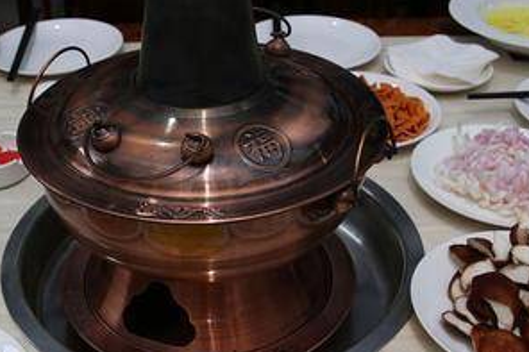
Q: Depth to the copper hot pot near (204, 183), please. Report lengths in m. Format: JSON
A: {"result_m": 0.645}
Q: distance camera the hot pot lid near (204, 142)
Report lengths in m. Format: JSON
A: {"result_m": 0.637}
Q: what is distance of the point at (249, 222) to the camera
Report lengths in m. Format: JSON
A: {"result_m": 0.635}
